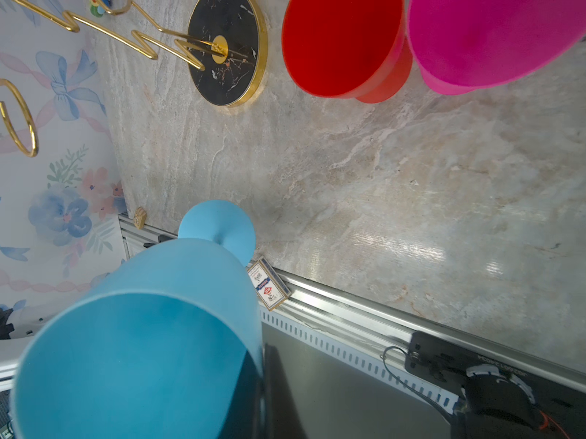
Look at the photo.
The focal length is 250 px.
Question: Say the depth of point 459,371.
Answer: Around 0.377 m.

Question: Which is the closer of the two, point 280,160 or point 489,291?
Answer: Point 489,291.

Question: Tell me the distance between the camera and point 224,139.
Answer: Estimated at 0.450 m.

Question: Need depth of point 458,220 from the camera.
Answer: I'd say 0.330 m.

Question: Estimate the distance between the camera and point 12,282.
Answer: 0.510 m, roughly.

Question: In this picture, how far from the camera is point 121,420?
Answer: 0.094 m or so.

Question: Please compute the straight-line distance between point 121,420 and point 489,291.
Answer: That's roughly 0.396 m.

